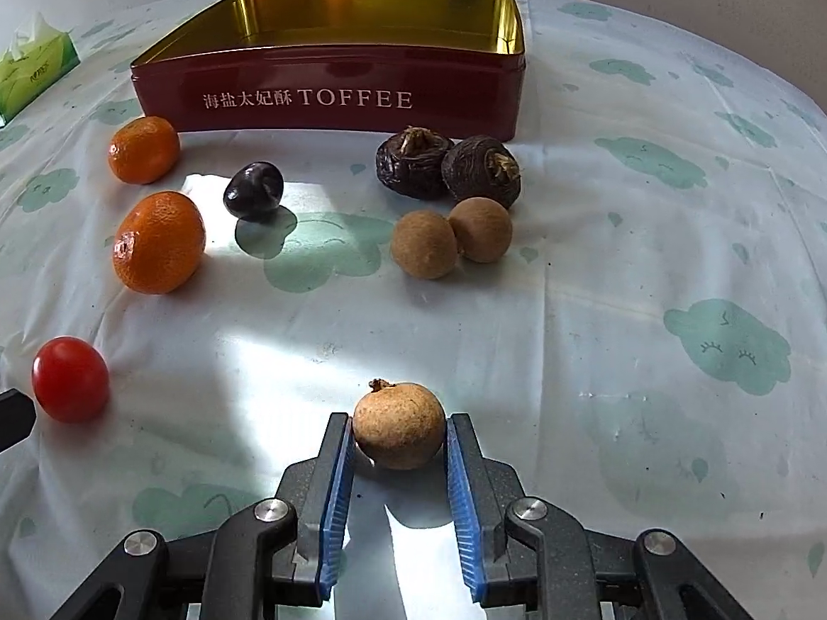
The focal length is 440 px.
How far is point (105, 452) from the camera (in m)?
0.12
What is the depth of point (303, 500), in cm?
8.0
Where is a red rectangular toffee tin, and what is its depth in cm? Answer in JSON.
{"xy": [344, 98], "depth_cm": 20.7}
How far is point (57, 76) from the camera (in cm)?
34.3
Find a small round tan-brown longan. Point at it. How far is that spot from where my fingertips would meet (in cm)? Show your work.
Where the fingertips would meet: at (401, 436), depth ≈ 12.9 cm
Small round tan-brown longan: at (398, 424), depth ≈ 10.9 cm
Ahead = object depth - fingertip depth = 10.9 - 12.9 = -2.0 cm
Right of the fingertips ≈ -0.1 cm
Down from the fingertips ≈ -0.9 cm
Distance = sqrt(ahead^2 + right^2 + down^2) = sqrt((-2.0)^2 + (-0.1)^2 + (-0.9)^2) = 2.2 cm
